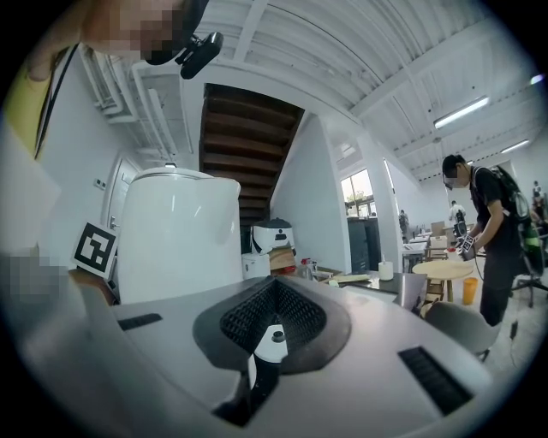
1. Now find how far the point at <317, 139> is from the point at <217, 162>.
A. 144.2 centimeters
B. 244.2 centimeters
A
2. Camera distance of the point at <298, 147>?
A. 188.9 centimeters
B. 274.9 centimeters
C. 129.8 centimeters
A
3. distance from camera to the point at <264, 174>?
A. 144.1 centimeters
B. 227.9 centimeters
B
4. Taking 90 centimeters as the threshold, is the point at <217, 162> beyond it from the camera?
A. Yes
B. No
A
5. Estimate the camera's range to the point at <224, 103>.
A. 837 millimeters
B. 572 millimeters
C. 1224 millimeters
C
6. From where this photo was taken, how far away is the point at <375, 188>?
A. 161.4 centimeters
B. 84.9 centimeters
A
